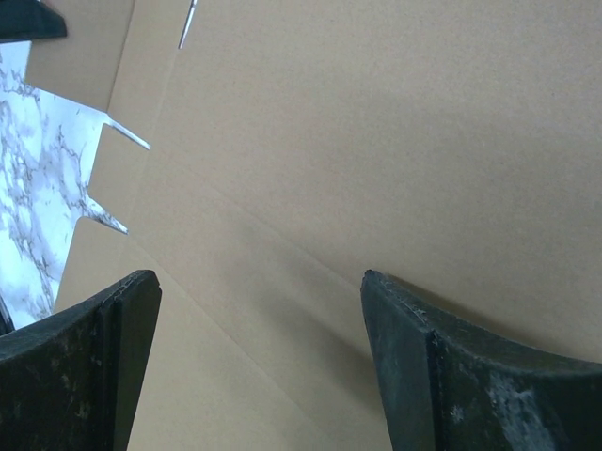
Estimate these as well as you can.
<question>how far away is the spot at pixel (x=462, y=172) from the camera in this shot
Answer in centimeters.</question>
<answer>13.7 centimeters or so.</answer>
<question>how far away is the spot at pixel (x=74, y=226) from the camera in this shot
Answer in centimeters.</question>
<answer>31.5 centimeters or so.</answer>
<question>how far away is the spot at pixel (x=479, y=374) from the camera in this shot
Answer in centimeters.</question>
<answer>6.6 centimeters or so.</answer>
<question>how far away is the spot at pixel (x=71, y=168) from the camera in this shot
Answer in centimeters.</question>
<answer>32.2 centimeters or so.</answer>
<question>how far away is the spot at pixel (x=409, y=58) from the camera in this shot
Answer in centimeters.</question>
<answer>14.9 centimeters or so.</answer>
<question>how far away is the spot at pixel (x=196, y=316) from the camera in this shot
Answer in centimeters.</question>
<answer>21.8 centimeters or so.</answer>
